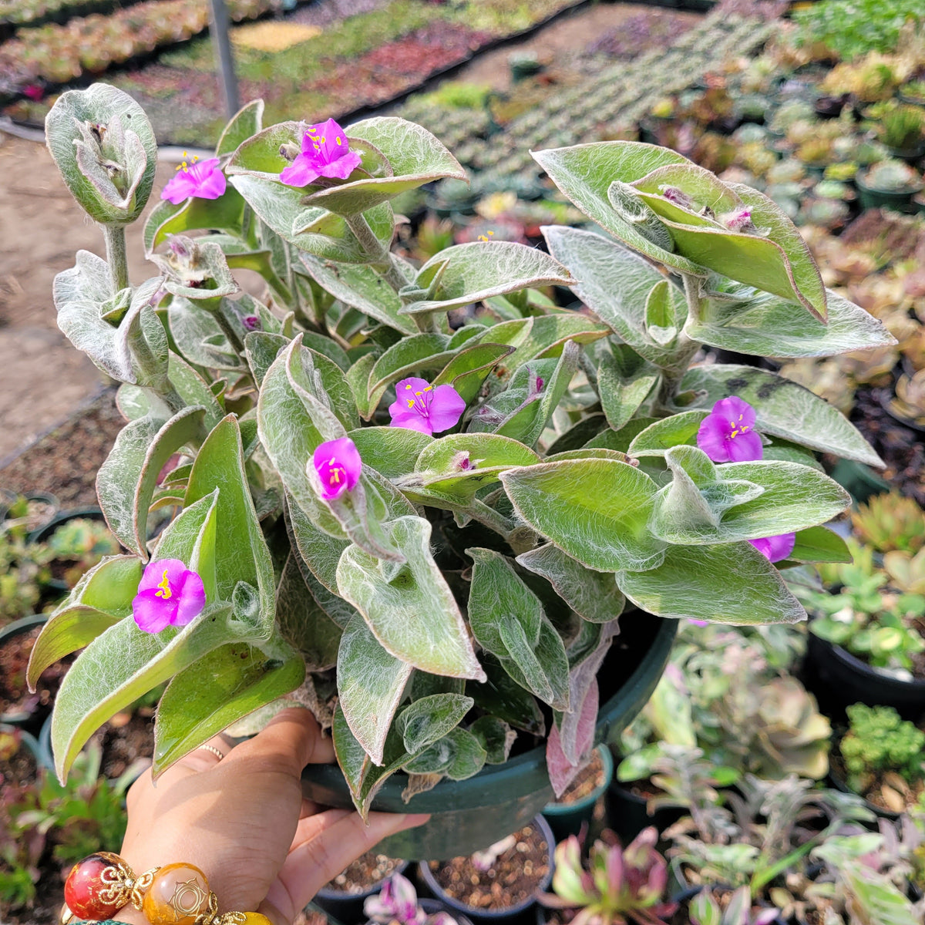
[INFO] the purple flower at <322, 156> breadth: 2.9cm
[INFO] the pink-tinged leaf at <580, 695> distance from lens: 52.7cm
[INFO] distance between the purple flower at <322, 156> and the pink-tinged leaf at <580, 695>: 24.9cm
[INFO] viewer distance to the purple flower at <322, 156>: 46.4cm
